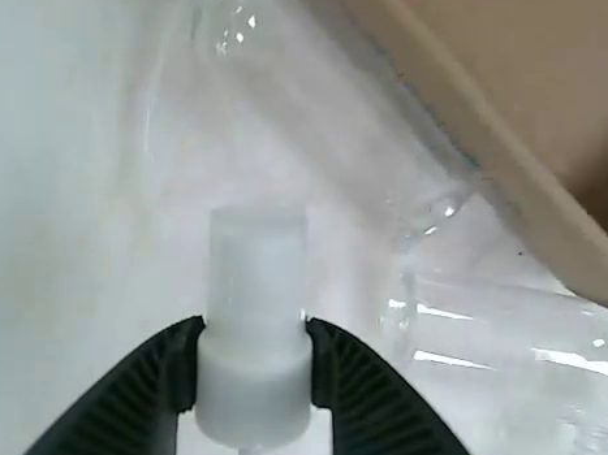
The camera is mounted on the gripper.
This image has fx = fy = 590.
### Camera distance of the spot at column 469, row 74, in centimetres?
It's 21.9 cm away.

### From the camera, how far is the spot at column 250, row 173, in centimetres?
Maybe 21.8 cm.

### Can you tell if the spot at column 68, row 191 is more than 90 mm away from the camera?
Yes

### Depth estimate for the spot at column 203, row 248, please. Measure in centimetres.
Approximately 21.9 cm.

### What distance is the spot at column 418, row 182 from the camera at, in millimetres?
It's about 224 mm away.

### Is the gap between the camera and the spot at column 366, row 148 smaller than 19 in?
Yes

